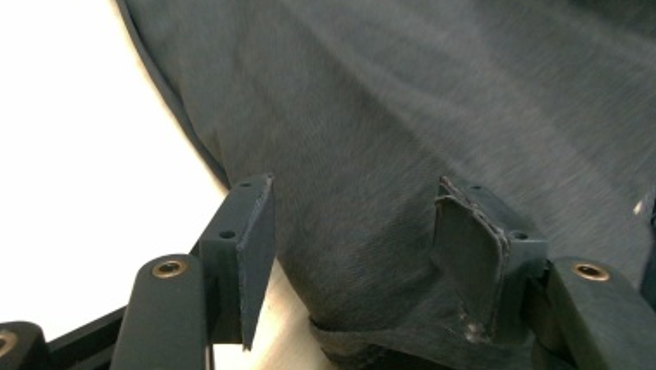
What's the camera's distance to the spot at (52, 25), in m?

It's about 0.181 meters away.

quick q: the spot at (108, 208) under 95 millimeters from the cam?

No

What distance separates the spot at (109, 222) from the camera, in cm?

14.3 centimeters or so.

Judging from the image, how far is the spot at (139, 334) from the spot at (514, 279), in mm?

68 millimeters or so.

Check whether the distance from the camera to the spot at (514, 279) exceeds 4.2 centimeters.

Yes

